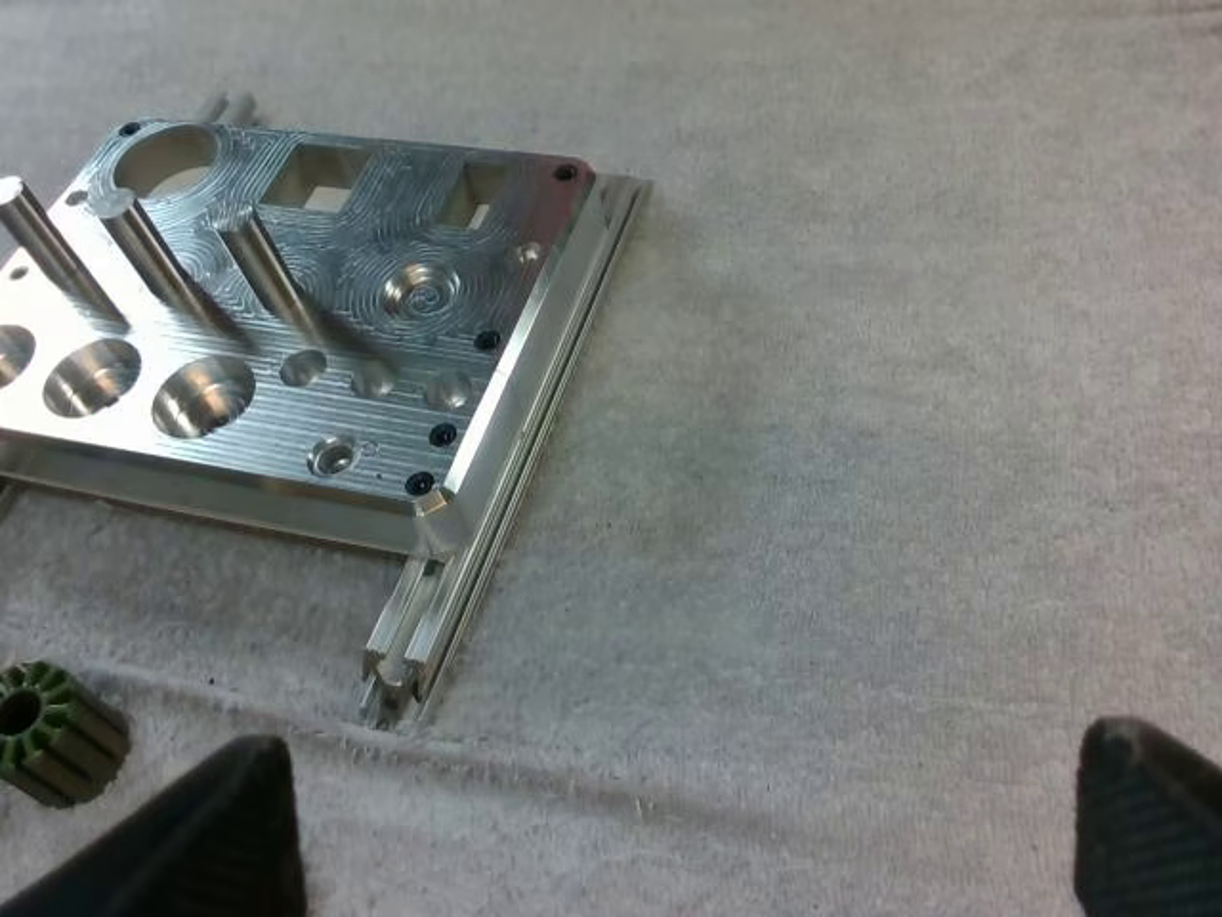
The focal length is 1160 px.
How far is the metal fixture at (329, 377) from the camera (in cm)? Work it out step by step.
Physical size ≈ 22.4 cm
Edges: (22, 250), (532, 461)
Apparent size = √((532 - 22)² + (461 - 250)²) = 552 px
Depth = focal length × physical size / apparent size = 1160 × 22.4 / 552 = 47.1 cm
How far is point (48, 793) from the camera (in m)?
0.407
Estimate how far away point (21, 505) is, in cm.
50.3
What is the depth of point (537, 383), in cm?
46.4
